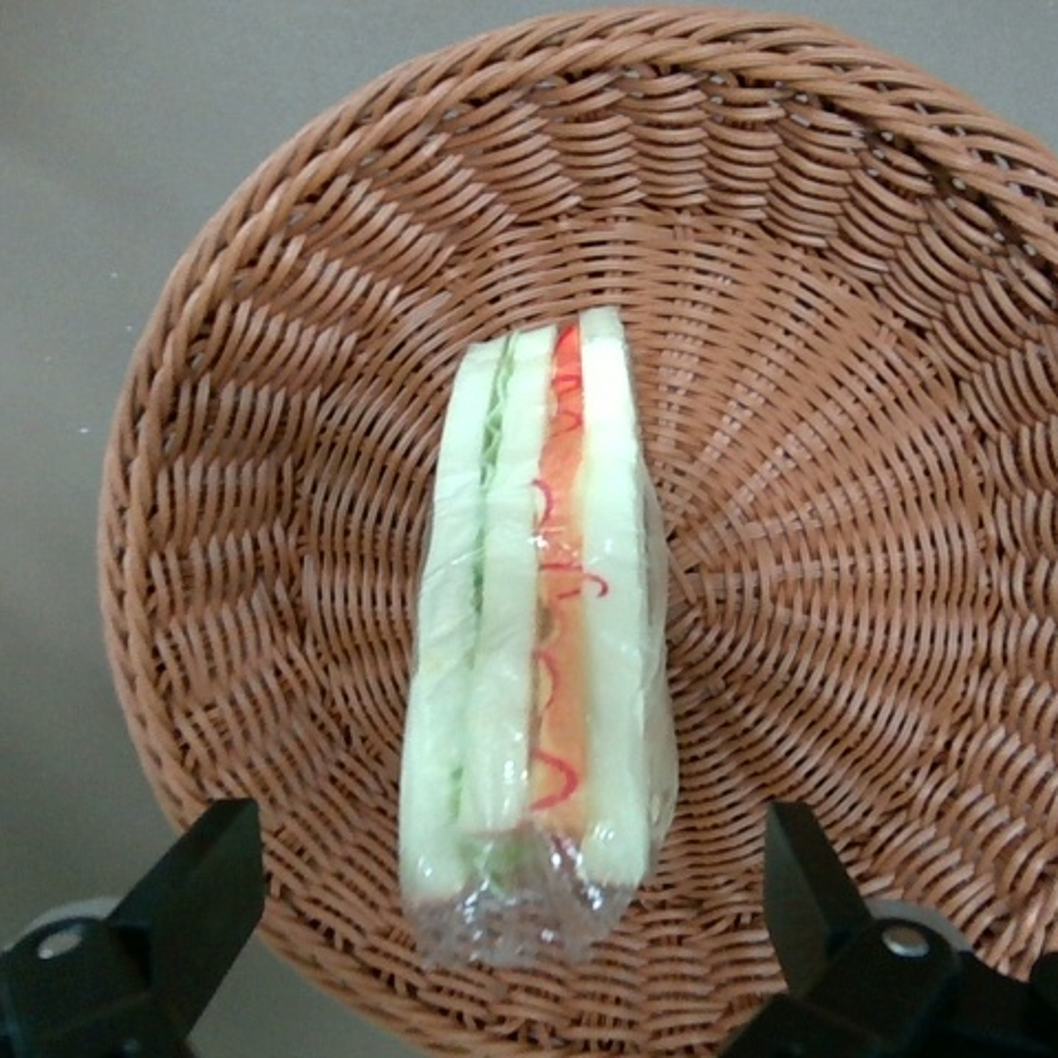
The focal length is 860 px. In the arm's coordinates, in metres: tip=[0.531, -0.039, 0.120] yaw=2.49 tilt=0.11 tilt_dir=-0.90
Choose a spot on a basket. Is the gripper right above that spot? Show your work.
Basket: at (907, 488)
Going straight down, the gripper lands at: (519, 814)
Offset right in the image ≈ 0.098 m
Offset up in the image ≈ 0.053 m
Image right, in the arm's axes = (cos(yaw), sin(yaw)) = (cos(2.49), sin(2.49)) = (-0.795, 0.606)
Image up, in the arm's axes = (-sin(yaw), cos(yaw)) = (-0.606, -0.795)
Move = offset right * image right + offset up * image up = 0.098 * (-0.795, 0.606) + 0.053 * (-0.606, -0.795) = (-0.110, 0.017) m
Goal = tip + move = (0.531, -0.039) + (-0.110, 0.017) = (0.421, -0.022) m
Length of the move = sqrt((-0.110)^2 + 0.017^2) = 0.111 m
Lined up (within 0.02 m)? 0.111 >= 0.02, so no
